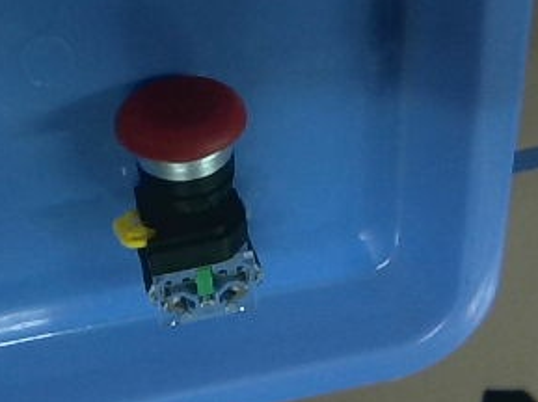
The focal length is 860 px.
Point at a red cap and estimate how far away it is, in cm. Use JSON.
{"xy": [181, 118], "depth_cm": 24.3}
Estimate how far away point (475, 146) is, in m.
0.261
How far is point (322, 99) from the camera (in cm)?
28.0
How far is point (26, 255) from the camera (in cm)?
29.2
